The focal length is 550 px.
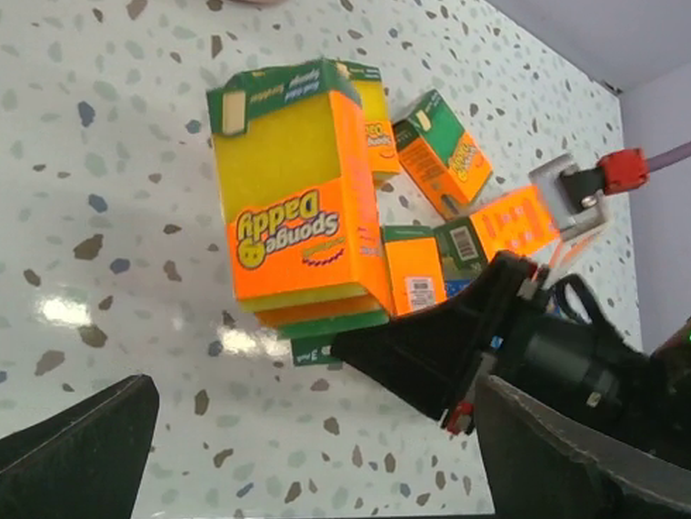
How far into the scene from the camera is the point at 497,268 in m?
0.288

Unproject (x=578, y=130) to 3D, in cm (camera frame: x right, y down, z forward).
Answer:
(37.8, -20.8, 90.3)

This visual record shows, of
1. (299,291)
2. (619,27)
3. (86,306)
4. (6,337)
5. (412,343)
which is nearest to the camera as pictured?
(299,291)

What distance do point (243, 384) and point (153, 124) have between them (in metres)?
0.231

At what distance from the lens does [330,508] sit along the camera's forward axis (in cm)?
47.7

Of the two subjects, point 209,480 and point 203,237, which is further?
point 203,237

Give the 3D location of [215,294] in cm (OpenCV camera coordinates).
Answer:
(-11.0, 3.0, 46.4)

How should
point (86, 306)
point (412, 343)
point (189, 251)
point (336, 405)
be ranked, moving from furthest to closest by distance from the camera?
point (336, 405)
point (189, 251)
point (86, 306)
point (412, 343)

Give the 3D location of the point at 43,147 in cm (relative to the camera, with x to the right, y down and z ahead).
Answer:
(-22.5, -8.3, 41.1)

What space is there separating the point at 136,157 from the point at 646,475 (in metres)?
0.446

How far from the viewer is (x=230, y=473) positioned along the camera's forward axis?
0.432m

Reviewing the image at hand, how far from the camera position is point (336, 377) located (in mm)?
514

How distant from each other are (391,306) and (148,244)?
0.740 ft

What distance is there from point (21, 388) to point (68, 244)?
0.352ft

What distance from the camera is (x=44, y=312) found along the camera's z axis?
15.11 inches

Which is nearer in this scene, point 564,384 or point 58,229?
point 564,384

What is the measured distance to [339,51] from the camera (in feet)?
2.034

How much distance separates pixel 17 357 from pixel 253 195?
0.714 feet

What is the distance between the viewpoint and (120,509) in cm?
12.0

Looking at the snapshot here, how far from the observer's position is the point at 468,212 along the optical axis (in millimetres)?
615

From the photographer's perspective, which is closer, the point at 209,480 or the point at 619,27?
the point at 209,480

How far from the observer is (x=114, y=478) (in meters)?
0.117

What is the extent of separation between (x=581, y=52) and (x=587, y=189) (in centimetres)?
79.3
